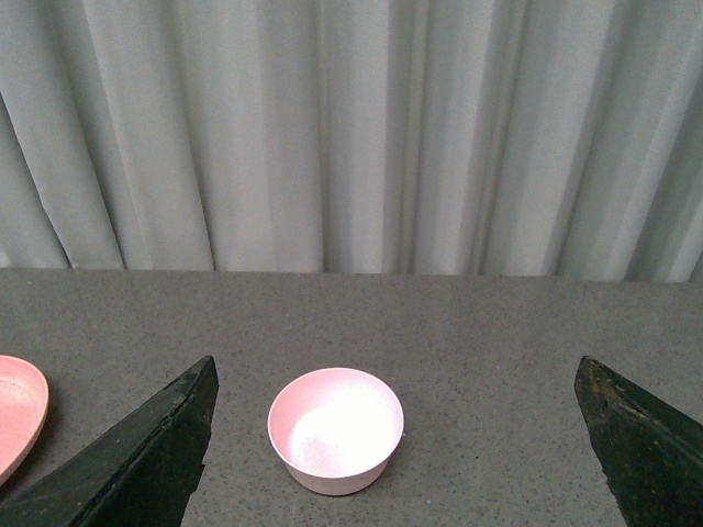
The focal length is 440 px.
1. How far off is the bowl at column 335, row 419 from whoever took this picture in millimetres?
443
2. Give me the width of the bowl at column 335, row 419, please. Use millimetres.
117
